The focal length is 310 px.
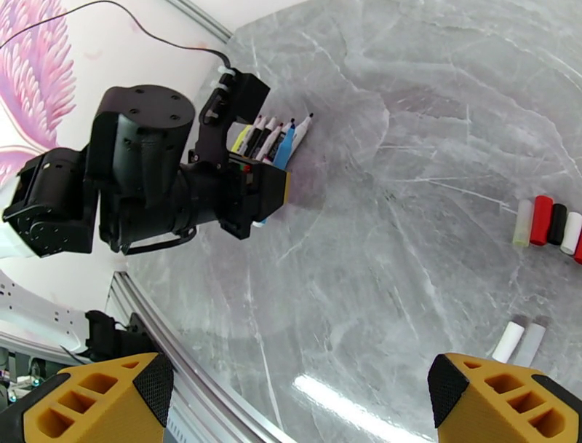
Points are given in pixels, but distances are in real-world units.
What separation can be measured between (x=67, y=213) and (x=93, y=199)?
0.02 meters

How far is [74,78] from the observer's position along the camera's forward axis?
50.9 centimetres

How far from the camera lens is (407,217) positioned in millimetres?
277

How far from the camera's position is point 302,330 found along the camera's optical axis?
0.31 m

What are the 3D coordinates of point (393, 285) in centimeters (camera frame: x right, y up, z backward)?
(8.6, -5.6, -26.6)

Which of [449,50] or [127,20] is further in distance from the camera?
[127,20]

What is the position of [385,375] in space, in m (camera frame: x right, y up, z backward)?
(0.077, -0.135, -0.241)

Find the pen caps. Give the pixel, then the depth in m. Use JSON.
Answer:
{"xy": [545, 223], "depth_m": 0.180}

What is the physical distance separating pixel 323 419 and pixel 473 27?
487mm

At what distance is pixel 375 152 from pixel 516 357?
0.821 feet

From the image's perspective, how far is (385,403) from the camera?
23.0 centimetres

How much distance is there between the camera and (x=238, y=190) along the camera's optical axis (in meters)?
0.26

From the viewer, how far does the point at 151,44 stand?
2.037 feet

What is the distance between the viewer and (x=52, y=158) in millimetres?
178

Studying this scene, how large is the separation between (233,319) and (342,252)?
0.17 m

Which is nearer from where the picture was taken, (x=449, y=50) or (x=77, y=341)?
(x=449, y=50)

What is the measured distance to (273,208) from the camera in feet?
1.03

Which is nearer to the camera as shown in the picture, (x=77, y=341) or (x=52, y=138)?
(x=77, y=341)
